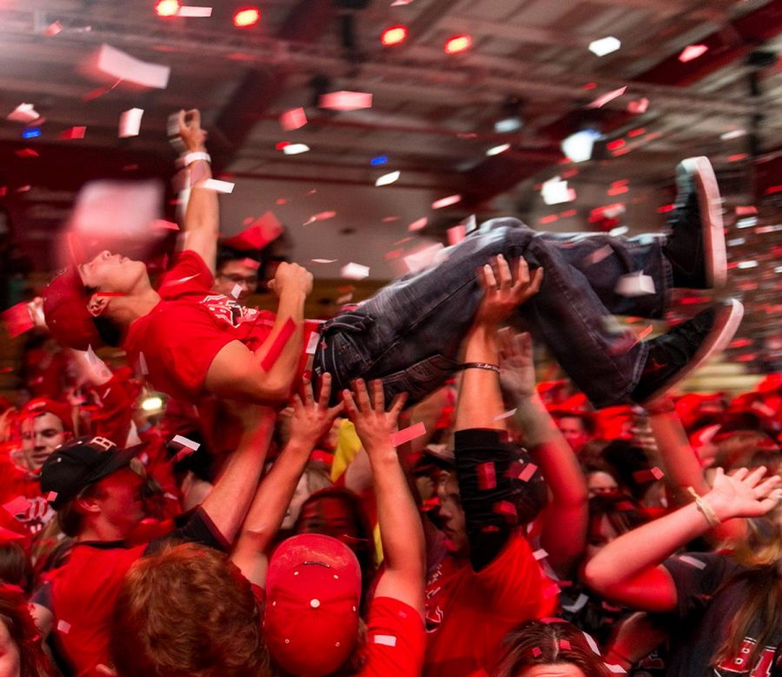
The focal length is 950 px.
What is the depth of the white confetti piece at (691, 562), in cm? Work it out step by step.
Edge pixels: (680, 555), (705, 567)
Real size ≈ 6.0 cm
Size in the image = √((705 - 680)² + (567 - 555)²) = 28 px
Distance from the camera = focal length × real size / size in the image = 950 × 6.0 / 28 = 203.6 cm
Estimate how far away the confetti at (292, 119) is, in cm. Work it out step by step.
Edge pixels: (280, 124), (306, 115)
Real size ≈ 19.6 cm
Size in the image = √((306 - 280)² + (124 - 115)²) = 28 px
Distance from the camera = focal length × real size / size in the image = 950 × 19.6 / 28 = 665.0 cm
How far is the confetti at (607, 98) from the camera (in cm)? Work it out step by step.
Edge pixels: (590, 107), (626, 87)
Real size ≈ 31.7 cm
Size in the image = √((626 - 590)² + (107 - 87)²) = 41 px
Distance from the camera = focal length × real size / size in the image = 950 × 31.7 / 41 = 734.5 cm
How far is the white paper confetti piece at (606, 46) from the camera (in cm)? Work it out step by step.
Edge pixels: (590, 51), (620, 40)
Real size ≈ 19.1 cm
Size in the image = √((620 - 590)² + (51 - 40)²) = 32 px
Distance from the camera = focal length × real size / size in the image = 950 × 19.1 / 32 = 567.0 cm
